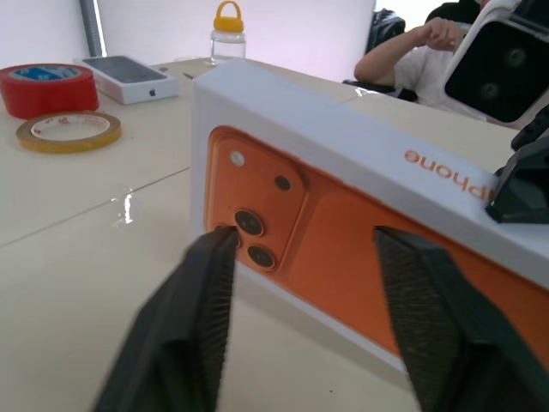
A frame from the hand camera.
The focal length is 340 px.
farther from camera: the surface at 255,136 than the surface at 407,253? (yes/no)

Yes.

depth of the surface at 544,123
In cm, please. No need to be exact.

14 centimeters.

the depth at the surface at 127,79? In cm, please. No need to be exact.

49 centimeters.

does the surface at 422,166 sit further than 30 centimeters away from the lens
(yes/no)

No.

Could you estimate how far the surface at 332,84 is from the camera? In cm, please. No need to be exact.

70 centimeters.

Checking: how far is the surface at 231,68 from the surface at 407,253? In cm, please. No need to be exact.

10 centimeters.

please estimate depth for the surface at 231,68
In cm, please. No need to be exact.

14 centimeters.

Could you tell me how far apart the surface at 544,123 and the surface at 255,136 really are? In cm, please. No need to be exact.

12 centimeters.

